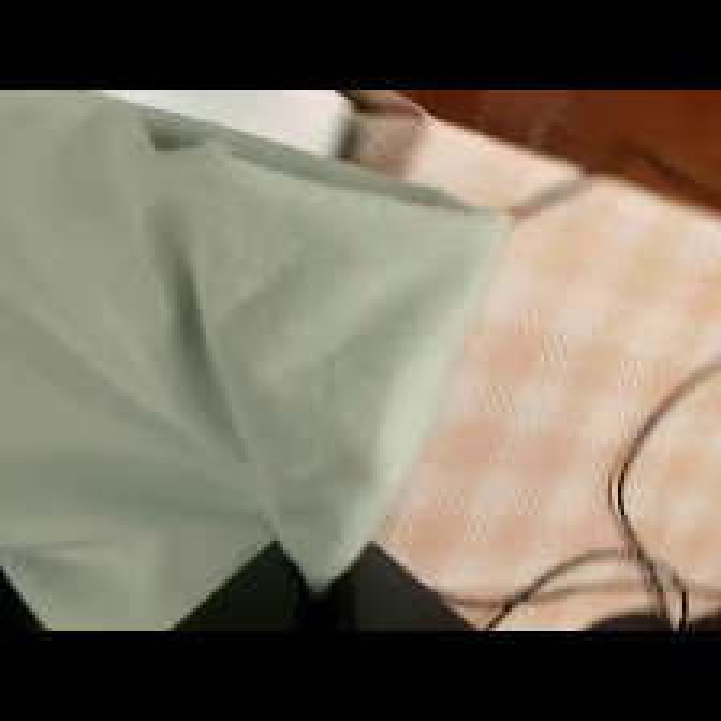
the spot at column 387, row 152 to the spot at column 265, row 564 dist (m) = 0.291
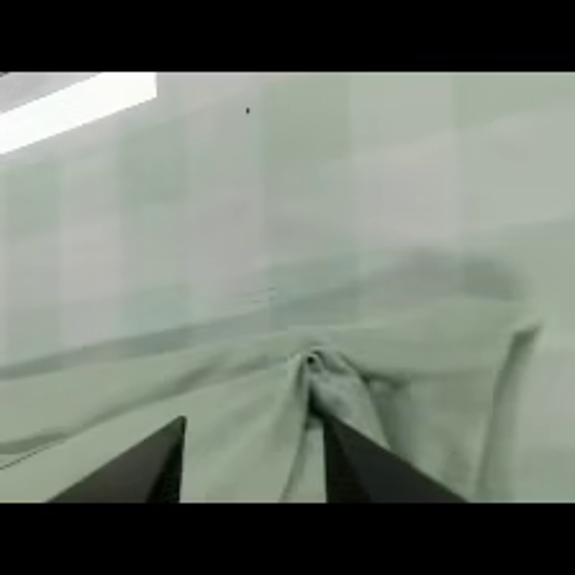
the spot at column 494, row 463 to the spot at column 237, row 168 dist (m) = 0.160
